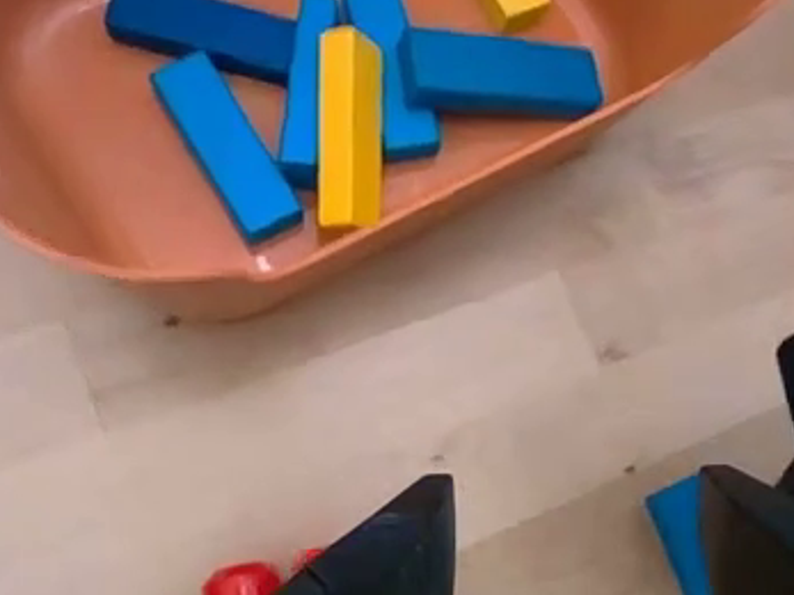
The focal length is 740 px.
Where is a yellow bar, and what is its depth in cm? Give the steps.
Pixel: (348, 110)
Opposite edges: (319, 128), (380, 128)
Size in pixels = 380 - 319 = 61 px
True size ~ 2.4 cm
Depth = focal length * true size / size in pixels = 740 * 2.4 / 61 = 29.1 cm
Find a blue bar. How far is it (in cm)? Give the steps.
Pixel: (193, 90)
Opposite edges: (175, 62), (279, 232)
Size in pixels = sqrt((279 - 175)**2 + (232 - 62)**2) = 199 px
True size ~ 7.7 cm
Depth = focal length * true size / size in pixels = 740 * 7.7 / 199 = 28.6 cm
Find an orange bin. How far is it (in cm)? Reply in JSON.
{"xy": [24, 92], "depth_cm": 27.8}
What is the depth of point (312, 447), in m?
0.289
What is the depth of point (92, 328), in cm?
27.5
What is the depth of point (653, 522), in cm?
32.0
